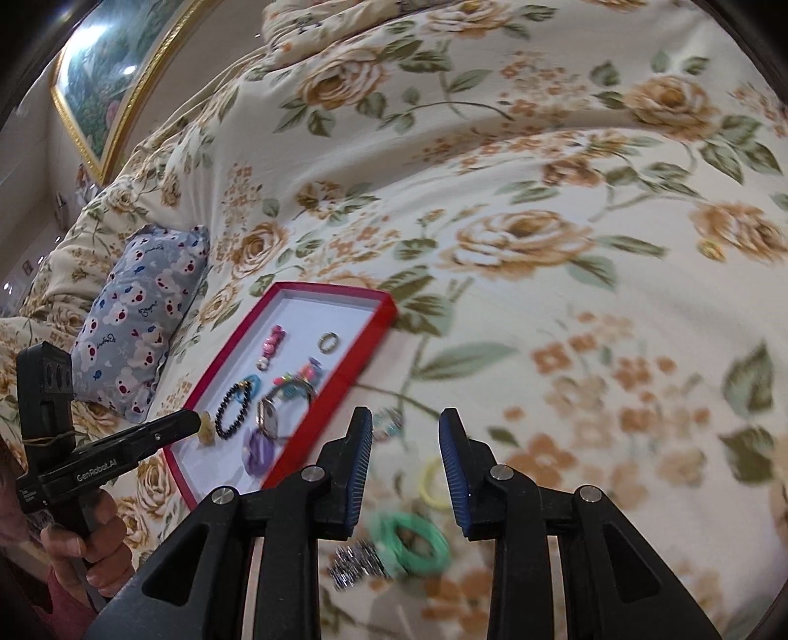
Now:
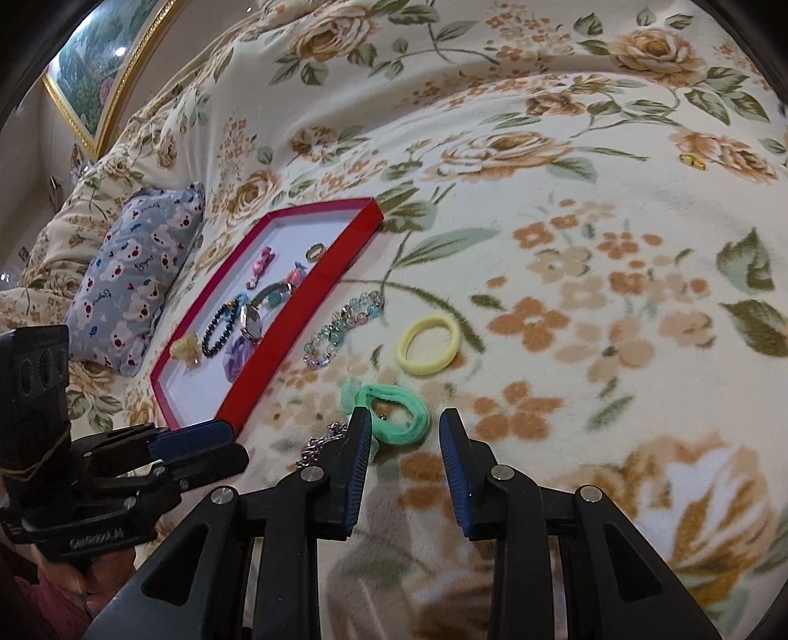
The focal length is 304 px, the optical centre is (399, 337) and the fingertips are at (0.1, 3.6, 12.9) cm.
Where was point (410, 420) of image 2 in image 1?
[432, 551]
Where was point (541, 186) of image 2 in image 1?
[561, 294]
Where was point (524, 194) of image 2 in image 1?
[544, 303]
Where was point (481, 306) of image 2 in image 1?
[498, 440]
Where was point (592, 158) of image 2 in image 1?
[613, 257]
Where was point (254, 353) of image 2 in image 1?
[275, 459]
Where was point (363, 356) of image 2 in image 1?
[386, 481]
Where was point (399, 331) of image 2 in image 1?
[420, 460]
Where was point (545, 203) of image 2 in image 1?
[565, 316]
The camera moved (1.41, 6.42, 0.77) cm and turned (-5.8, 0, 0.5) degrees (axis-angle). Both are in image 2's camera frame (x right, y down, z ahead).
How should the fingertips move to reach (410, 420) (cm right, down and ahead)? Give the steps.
Match in image 1: (432, 551)
Lens distortion: too large to triangulate
Depth ≈ 14.3 cm
Right of the camera = (x - centre x) * depth / focal length = (410 - 399) * 14.3 / 304 = 0.5 cm
Down from the camera = (y - centre y) * depth / focal length = (420 - 337) * 14.3 / 304 = 3.9 cm
Offset = (right, down, depth) - fingertips = (0.5, 3.9, 14.3) - (0.1, 3.6, 12.9) = (0.4, 0.3, 1.4) cm
Between the fingers? maybe
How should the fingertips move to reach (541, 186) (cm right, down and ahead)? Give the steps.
Match in image 1: (561, 294)
Lens distortion: too large to triangulate
Depth ≈ 20.4 cm
Right of the camera ≈ 11.4 cm
Down from the camera ≈ -12.2 cm
Offset = (right, down, depth) - fingertips = (11.4, -12.2, 20.4) - (0.1, 3.6, 12.9) = (11.3, -15.8, 7.5) cm
Between the fingers? no
